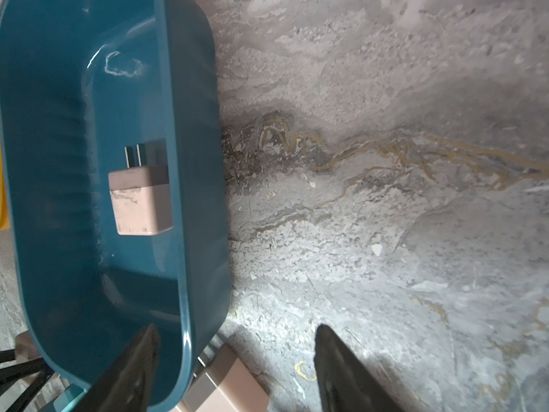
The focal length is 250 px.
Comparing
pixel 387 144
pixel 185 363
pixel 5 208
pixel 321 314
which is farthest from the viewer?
pixel 5 208

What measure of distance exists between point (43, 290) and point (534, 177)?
30.5 cm

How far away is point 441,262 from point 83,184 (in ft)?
0.860

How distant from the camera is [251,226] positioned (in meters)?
0.168

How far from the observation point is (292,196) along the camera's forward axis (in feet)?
0.512

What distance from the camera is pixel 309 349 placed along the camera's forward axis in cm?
16.4

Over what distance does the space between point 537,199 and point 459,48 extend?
0.067m

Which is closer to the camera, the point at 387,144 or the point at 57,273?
the point at 387,144

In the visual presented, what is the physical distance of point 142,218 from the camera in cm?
15.9

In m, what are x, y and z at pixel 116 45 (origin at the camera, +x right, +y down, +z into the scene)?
(-0.128, -0.121, 0.185)

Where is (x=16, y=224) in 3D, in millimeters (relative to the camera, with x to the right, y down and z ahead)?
(-191, 13, 162)

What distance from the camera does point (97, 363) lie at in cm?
16.3

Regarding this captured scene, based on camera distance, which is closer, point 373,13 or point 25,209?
point 373,13

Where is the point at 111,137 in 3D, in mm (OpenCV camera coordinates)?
(-140, -55, 199)

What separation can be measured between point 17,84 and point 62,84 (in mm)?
31

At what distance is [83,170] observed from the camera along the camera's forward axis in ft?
0.668

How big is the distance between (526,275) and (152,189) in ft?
0.630

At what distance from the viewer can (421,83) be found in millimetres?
128

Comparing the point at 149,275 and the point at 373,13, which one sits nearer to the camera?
the point at 373,13

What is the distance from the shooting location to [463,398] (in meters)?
0.139

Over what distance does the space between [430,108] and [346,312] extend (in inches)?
4.22

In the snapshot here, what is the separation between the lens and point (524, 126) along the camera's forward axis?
11.9cm

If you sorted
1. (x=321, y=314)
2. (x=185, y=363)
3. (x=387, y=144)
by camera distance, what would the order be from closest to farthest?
(x=185, y=363) → (x=387, y=144) → (x=321, y=314)
